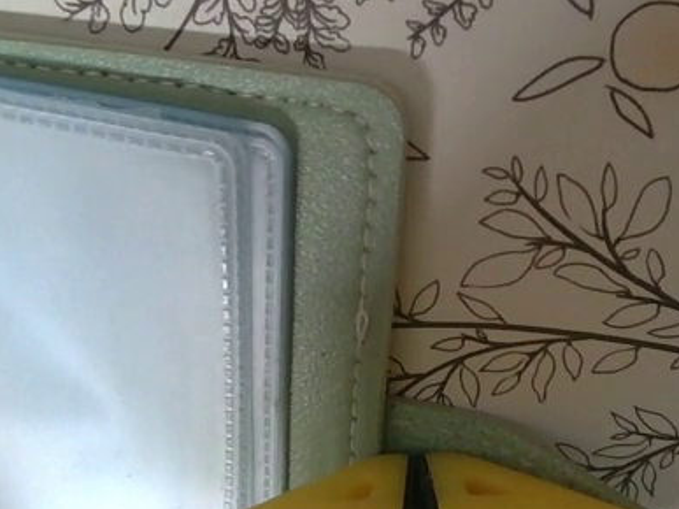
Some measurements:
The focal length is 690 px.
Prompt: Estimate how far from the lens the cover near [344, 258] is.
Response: Around 3.1 in.

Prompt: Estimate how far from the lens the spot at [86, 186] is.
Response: Around 3.3 in.

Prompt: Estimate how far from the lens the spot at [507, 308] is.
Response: Around 3.1 in.

